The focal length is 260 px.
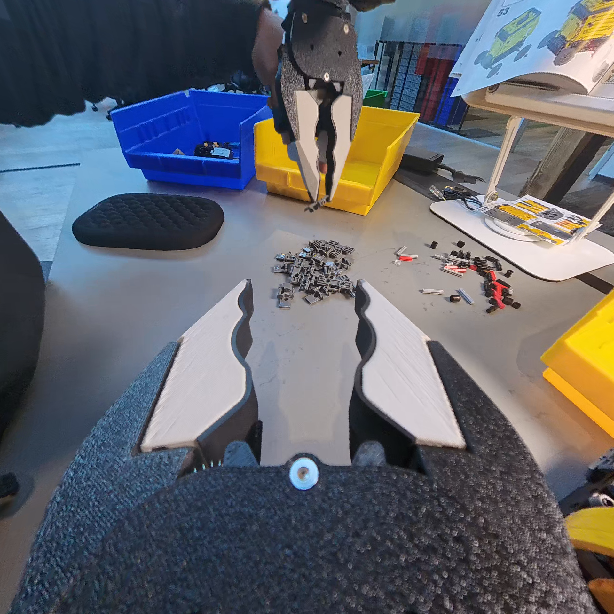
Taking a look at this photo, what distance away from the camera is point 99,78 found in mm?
286

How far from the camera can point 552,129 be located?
3.766 meters

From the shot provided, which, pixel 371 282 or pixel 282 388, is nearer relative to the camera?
pixel 282 388

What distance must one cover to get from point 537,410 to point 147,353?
0.325 meters

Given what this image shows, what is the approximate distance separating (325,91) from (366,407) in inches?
12.52

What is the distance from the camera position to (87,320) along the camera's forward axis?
24.7cm

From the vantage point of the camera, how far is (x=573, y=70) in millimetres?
256

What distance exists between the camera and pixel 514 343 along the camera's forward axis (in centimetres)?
25.1

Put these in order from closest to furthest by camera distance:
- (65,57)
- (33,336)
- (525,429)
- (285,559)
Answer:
(285,559)
(525,429)
(33,336)
(65,57)

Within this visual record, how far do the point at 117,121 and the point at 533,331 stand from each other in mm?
643

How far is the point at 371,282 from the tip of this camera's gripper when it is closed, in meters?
0.172

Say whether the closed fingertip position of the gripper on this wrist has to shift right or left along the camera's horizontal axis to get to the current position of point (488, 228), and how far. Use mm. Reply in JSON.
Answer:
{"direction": "right", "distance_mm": 284}

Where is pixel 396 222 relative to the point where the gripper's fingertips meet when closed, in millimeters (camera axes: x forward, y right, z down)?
(258, 143, -120)

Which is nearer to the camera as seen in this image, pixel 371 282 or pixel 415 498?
pixel 415 498

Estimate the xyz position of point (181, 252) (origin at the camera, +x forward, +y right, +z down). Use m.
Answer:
(0.331, -0.162, -0.071)

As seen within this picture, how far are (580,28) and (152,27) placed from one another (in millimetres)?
429

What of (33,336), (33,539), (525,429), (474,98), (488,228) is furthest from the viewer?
(488,228)

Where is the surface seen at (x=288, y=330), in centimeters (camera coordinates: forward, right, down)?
(25.0, -1.8, 2.2)

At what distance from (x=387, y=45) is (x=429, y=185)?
5.702 meters

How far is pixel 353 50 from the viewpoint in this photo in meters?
0.250

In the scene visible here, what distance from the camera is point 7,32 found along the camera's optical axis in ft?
0.769

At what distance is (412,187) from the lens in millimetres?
518

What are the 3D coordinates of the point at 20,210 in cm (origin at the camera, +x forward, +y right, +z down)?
(170.2, -189.0, -63.5)

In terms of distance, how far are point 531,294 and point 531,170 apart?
349.6cm

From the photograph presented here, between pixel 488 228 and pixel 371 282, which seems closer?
pixel 371 282

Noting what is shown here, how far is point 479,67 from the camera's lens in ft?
1.101

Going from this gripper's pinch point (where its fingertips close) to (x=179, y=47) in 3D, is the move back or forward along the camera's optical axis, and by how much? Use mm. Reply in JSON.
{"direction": "forward", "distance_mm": 125}
